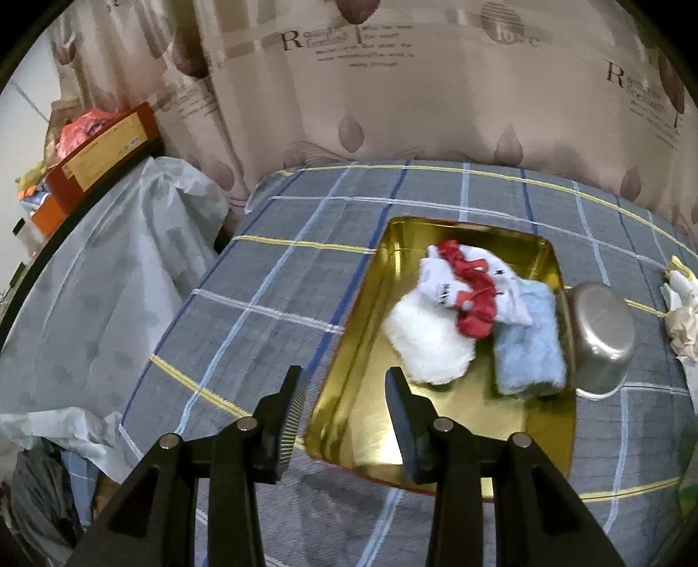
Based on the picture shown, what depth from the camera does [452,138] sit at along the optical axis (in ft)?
1.197

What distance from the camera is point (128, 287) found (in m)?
0.538

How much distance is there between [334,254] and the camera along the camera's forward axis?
1.052 ft

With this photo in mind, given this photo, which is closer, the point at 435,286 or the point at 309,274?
the point at 435,286

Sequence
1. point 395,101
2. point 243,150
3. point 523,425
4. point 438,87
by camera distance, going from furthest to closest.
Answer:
point 243,150
point 395,101
point 438,87
point 523,425

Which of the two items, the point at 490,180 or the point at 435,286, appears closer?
the point at 435,286

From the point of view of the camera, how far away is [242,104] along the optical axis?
1.193 feet

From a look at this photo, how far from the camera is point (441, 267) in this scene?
19.4 cm

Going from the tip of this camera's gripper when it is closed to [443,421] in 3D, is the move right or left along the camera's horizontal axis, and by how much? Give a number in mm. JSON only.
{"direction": "right", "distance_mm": 32}

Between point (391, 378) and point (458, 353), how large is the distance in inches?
3.54

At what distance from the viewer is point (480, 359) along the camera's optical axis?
0.204m

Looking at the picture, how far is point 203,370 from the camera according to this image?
0.250 metres

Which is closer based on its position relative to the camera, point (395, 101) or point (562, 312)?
point (562, 312)

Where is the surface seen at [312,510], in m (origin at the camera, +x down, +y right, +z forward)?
(0.156, -0.024, 0.154)

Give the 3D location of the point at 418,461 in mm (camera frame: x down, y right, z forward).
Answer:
(46, 21, 65)

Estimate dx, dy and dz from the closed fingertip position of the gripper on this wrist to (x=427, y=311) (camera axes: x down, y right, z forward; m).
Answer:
(-0.027, 0.061, 0.058)

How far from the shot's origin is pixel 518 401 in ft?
0.566

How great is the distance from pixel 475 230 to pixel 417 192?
0.160 meters

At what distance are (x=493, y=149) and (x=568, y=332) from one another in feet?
1.131

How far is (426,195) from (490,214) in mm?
99

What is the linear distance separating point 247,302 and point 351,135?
1.202 ft

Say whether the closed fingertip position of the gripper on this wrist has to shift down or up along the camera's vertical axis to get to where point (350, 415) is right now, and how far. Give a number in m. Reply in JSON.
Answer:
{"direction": "down", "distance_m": 0.056}

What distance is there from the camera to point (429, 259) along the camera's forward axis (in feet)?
0.668

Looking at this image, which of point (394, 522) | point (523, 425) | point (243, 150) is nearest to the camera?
point (394, 522)

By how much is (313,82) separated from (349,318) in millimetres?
443

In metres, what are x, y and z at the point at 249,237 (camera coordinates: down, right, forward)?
(-0.096, -0.144, 0.381)

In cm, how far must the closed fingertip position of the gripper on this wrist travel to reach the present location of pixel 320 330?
12.8
